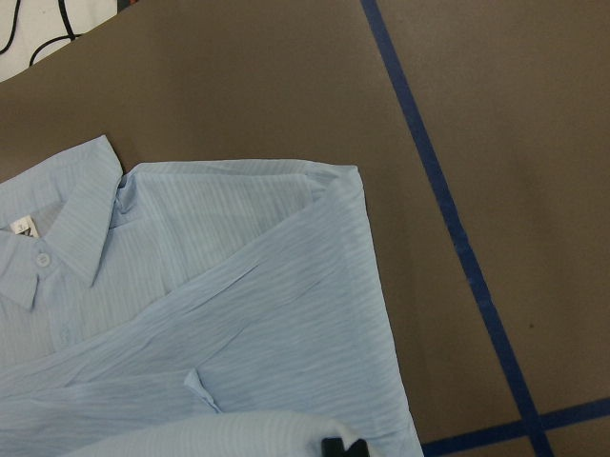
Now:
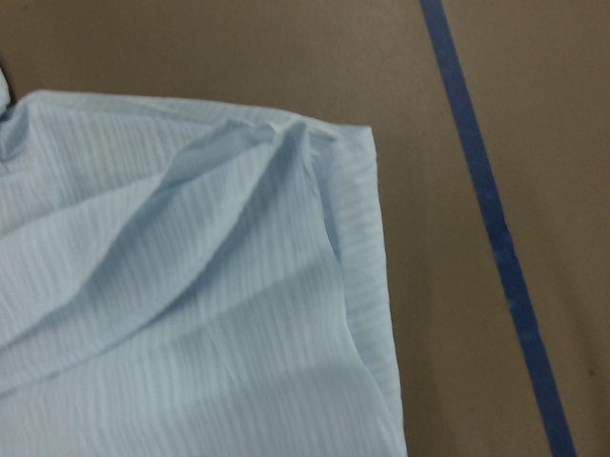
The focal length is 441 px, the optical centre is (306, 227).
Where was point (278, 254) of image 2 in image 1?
[305, 260]
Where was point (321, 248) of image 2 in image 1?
[332, 254]
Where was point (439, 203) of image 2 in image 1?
[413, 214]
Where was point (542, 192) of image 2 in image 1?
[487, 199]
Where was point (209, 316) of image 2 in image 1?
[264, 305]
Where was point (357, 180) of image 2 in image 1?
[350, 205]
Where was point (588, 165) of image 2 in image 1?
[519, 175]
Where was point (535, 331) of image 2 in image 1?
[488, 299]
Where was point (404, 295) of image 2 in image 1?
[394, 281]
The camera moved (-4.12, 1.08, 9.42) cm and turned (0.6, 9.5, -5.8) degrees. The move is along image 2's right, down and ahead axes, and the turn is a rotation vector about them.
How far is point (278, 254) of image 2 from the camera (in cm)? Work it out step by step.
Match in image 1: (305, 260)
Lens distortion: small
With the camera's turn undone = (305, 260) rotated by (-0.6, -9.5, 5.8) degrees = (228, 261)
Parallax in x = 228 − 278 = -50 px
Pixels from centre = 228 − 306 = -78 px
Depth = (focal length × move right − pixels from centre × move ahead) / parallax = (441 × (-4.12) − (-78) × 9.42) / (-50) = (-1816.92 − (-734.76)) / (-50) = -1082.16 / (-50) = 21.6 cm
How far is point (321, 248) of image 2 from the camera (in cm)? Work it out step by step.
Match in image 1: (332, 254)
Lens distortion: small
With the camera's turn undone = (332, 254) rotated by (-0.6, -9.5, 5.8) degrees = (256, 258)
Parallax in x = 256 − 321 = -65 px
Pixels from centre = 256 − 306 = -50 px
Depth = (focal length × move right − pixels from centre × move ahead) / parallax = (441 × (-4.12) − (-50) × 9.42) / (-65) = (-1816.92 − (-471)) / (-65) = -1345.92 / (-65) = 20.7 cm
